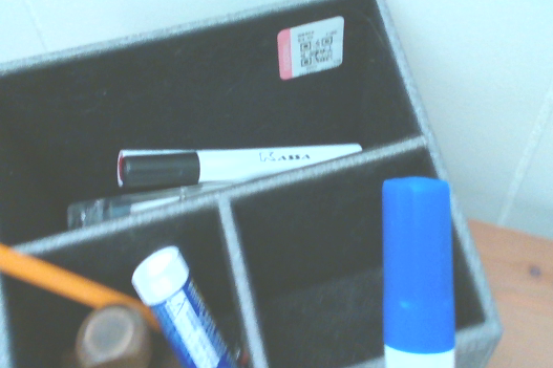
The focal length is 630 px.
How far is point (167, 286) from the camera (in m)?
0.27
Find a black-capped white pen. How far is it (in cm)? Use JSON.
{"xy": [234, 166], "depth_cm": 32.3}
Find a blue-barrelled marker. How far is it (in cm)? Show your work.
Location: (183, 308)
Edge pixels: (162, 328), (205, 306)
Size in pixels = sqrt((205 - 162)^2 + (328 - 306)^2) = 48 px
Actual size ≈ 2.1 cm
Depth = focal length * actual size / size in pixels = 630 * 2.1 / 48 = 27.6 cm
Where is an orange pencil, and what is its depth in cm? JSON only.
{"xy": [24, 269], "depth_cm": 24.6}
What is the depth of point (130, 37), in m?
0.28
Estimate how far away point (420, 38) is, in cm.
32.7
